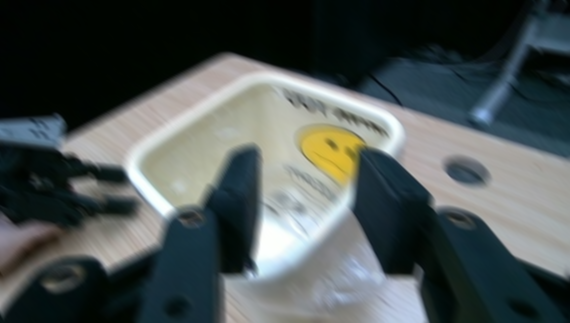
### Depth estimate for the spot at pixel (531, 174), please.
13.7in.

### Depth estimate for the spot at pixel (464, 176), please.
14.5in.

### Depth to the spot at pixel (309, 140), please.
11.1in.

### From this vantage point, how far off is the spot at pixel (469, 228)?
2.6in.

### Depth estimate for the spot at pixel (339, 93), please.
20.2in.

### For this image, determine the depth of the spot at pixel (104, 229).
13.8in.

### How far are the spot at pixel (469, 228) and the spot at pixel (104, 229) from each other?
15.4in.

